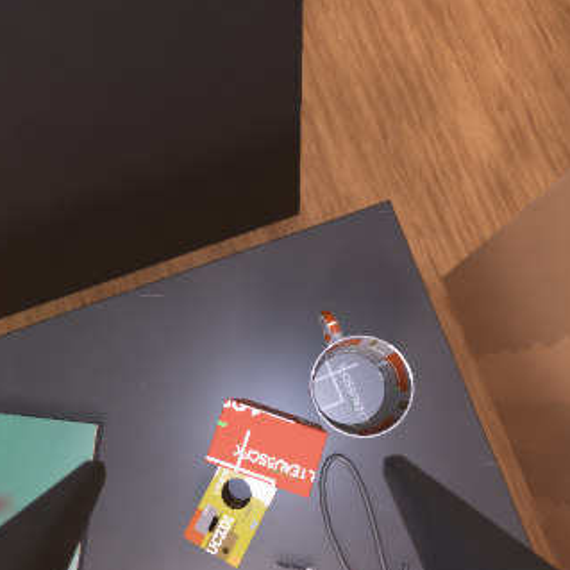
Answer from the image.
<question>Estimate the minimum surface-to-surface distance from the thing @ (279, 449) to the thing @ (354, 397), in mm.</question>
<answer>5</answer>
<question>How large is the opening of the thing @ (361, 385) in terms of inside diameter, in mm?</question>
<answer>73</answer>
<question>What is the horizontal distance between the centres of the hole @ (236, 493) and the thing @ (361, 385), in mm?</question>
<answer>132</answer>
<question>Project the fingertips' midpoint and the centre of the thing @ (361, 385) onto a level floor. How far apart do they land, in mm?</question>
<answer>69</answer>
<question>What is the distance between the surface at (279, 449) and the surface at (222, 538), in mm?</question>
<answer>126</answer>
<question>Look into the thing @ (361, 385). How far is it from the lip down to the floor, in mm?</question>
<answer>87</answer>
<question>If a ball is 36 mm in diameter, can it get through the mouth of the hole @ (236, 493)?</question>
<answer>No</answer>
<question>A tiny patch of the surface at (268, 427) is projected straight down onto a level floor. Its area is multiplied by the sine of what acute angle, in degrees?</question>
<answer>90</answer>
